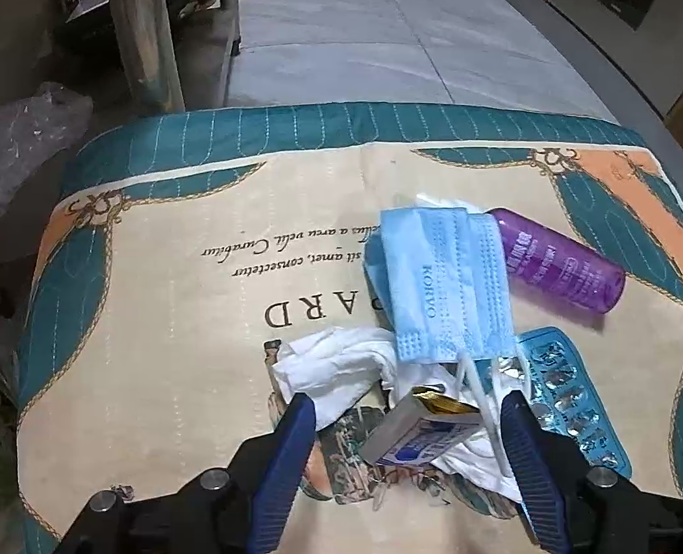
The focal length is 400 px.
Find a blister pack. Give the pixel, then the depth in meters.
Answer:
(571,405), 0.163 meters

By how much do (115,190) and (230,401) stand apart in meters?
0.16

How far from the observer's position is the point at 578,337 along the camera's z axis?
190 mm

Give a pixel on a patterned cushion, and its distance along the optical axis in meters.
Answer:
(149, 333), 0.182 meters

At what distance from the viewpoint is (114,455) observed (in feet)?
0.49

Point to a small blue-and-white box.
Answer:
[417,436]

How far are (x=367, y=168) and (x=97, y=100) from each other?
0.49 meters

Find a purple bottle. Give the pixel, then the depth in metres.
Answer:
(558, 267), 0.185 metres

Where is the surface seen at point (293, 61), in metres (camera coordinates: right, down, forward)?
(-0.109, -0.430, 0.717)

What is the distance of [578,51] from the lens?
796 millimetres

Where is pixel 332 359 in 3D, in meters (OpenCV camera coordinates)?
(-0.004, 0.034, 0.163)

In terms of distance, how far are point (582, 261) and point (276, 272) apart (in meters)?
0.16

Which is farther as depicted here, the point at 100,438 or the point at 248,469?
the point at 100,438

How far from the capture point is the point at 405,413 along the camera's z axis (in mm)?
123

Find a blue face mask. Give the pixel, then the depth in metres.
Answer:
(443, 280), 0.166 metres

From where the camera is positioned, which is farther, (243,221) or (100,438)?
(243,221)

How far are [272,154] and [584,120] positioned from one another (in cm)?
27.1

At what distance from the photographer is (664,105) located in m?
0.56

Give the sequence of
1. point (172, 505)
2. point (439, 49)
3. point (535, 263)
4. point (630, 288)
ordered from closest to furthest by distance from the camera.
point (172, 505), point (535, 263), point (630, 288), point (439, 49)

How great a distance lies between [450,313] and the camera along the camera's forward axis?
161 mm

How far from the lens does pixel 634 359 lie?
18.3cm

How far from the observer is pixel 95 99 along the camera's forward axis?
0.48 m
